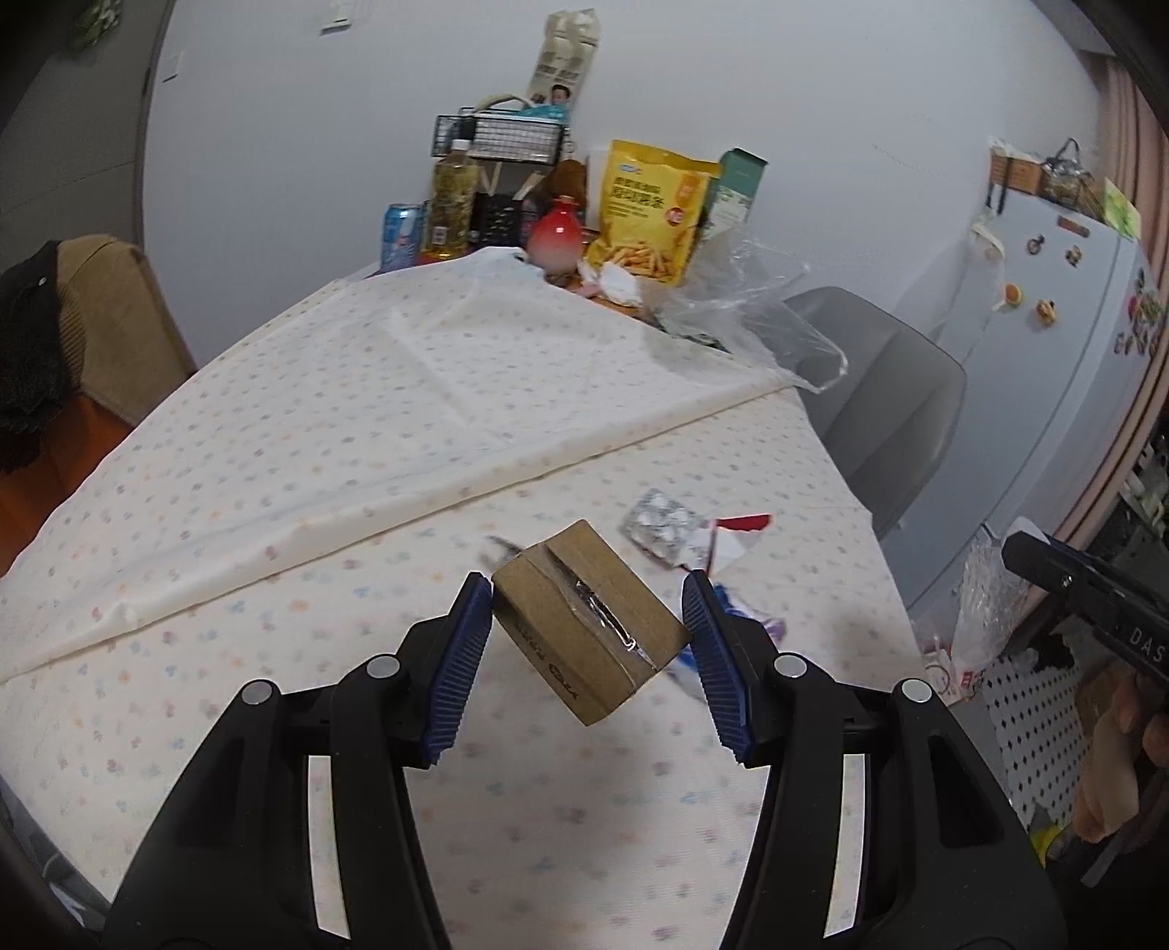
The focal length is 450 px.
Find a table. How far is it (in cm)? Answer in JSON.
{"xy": [293, 452], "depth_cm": 27.7}
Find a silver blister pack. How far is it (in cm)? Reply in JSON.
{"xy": [661, 526], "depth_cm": 27.1}
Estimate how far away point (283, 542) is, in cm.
20.2
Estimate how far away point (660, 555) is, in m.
0.28
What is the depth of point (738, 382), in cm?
51.1
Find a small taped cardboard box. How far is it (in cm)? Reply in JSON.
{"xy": [587, 628], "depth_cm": 10.3}
